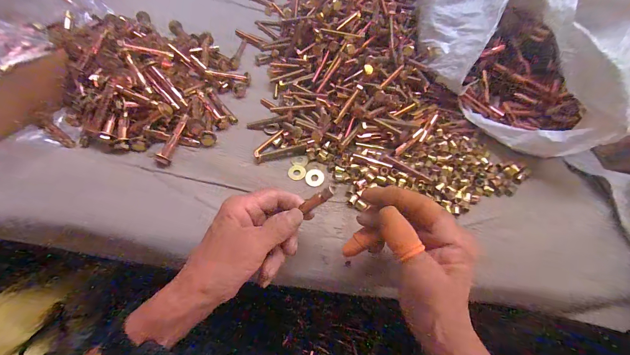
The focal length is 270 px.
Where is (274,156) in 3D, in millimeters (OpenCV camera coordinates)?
(-50, -26, 331)

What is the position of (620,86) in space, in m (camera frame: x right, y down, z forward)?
(0.275, -0.082, 0.242)

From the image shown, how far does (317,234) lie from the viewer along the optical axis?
0.920 feet

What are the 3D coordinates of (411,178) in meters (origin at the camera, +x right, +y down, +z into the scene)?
(0.109, 0.001, 0.306)

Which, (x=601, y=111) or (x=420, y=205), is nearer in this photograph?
(x=420, y=205)

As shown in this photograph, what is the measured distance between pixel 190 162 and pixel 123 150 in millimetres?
76

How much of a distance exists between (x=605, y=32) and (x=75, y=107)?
585 mm

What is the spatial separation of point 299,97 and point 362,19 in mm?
147

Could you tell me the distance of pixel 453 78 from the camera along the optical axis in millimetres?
348

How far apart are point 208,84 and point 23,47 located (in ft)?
0.615

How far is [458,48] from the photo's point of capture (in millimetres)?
342

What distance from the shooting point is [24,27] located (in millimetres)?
297

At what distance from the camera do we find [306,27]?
389 millimetres

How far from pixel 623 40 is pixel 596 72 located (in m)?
0.057

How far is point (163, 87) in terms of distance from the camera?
1.074ft

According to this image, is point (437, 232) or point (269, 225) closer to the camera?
point (437, 232)

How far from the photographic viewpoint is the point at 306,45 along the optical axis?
39.3cm

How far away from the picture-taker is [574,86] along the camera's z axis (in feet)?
0.885

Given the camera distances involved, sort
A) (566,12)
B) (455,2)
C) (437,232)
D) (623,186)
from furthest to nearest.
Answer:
(455,2) > (623,186) > (566,12) > (437,232)

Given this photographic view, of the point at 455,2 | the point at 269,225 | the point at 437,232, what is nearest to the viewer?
the point at 437,232

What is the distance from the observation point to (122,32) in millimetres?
369

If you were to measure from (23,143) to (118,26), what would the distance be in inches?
7.55

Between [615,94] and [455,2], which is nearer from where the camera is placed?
[615,94]
